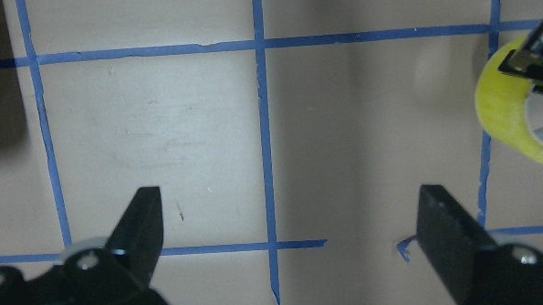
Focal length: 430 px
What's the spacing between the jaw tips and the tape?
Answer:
10.8 inches in a straight line.
